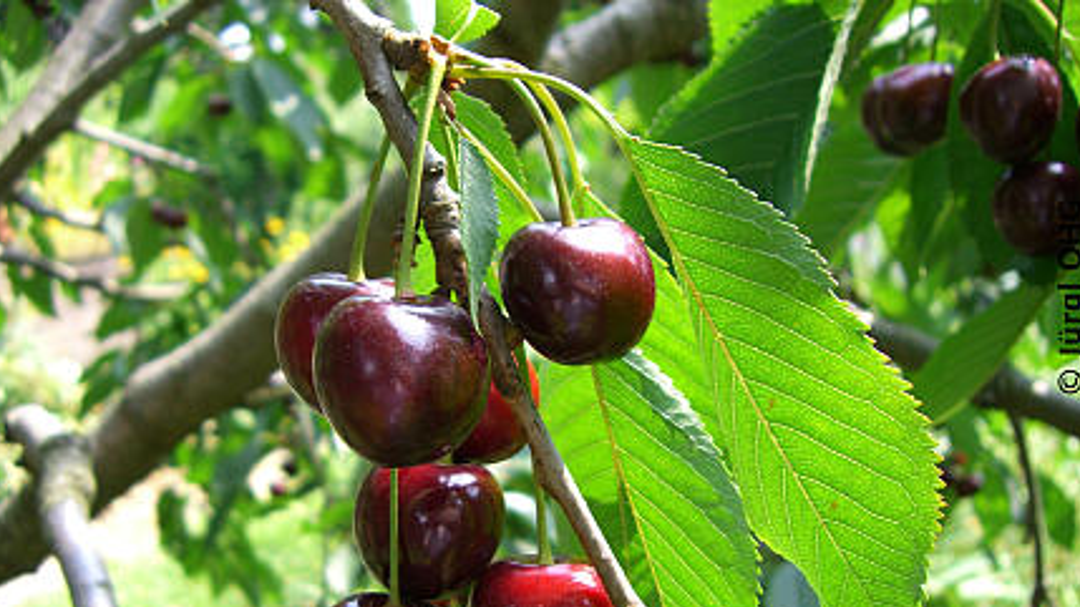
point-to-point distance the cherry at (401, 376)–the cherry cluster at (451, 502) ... 0.040 m
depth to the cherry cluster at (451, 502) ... 0.281 m
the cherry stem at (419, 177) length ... 0.035 m
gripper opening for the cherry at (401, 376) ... 0.025 m
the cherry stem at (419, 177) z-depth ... 0.248 m
